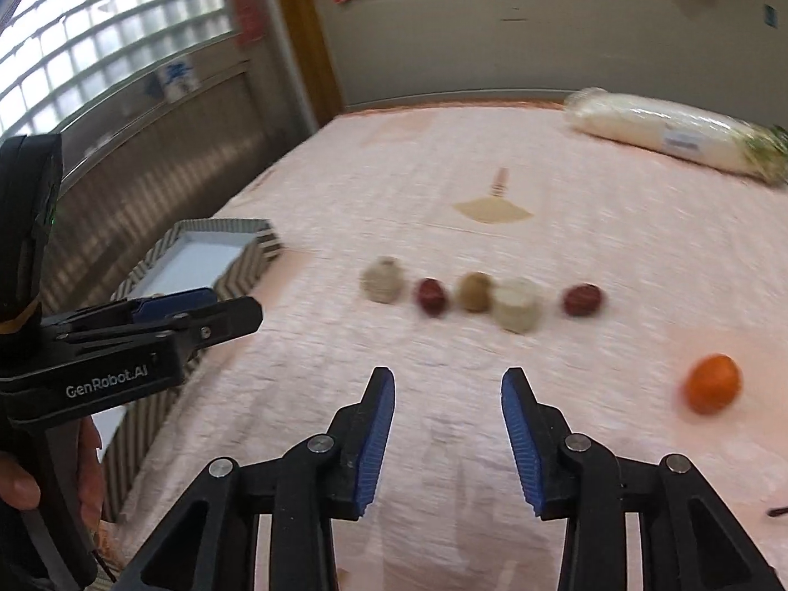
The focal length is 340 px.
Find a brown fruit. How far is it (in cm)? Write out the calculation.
Location: (432, 299)
Endpoints: (420, 282), (443, 311)
Size in the image = sqrt((443 - 420)^2 + (311 - 282)^2) = 37 px
Real size ≈ 2.5 cm
Distance = focal length * real size / size in the image = 340 * 2.5 / 37 = 23.0 cm
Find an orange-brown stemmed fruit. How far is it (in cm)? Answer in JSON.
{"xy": [712, 387], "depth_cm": 12.9}
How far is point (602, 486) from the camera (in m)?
0.062
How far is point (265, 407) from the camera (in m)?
0.197
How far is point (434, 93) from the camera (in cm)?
70.1
